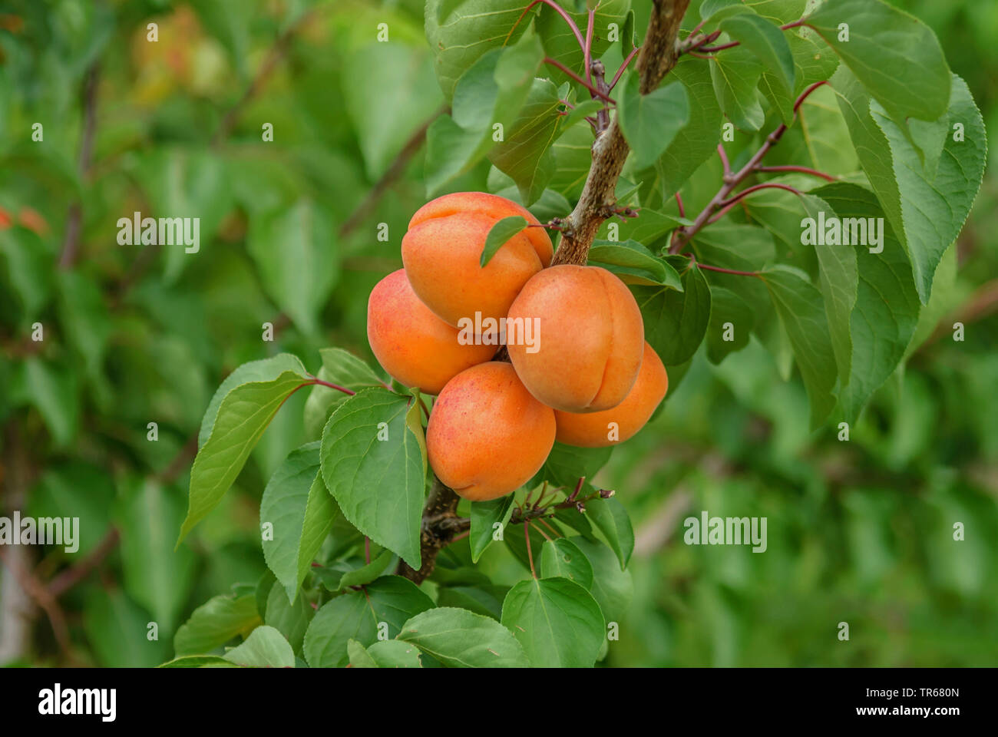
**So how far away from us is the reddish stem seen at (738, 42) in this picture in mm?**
The reddish stem seen at (738, 42) sits about 377 mm away.

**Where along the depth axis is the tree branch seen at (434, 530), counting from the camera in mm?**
That's 450 mm.

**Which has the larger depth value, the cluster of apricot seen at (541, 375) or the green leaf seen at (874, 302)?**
The green leaf, by depth.

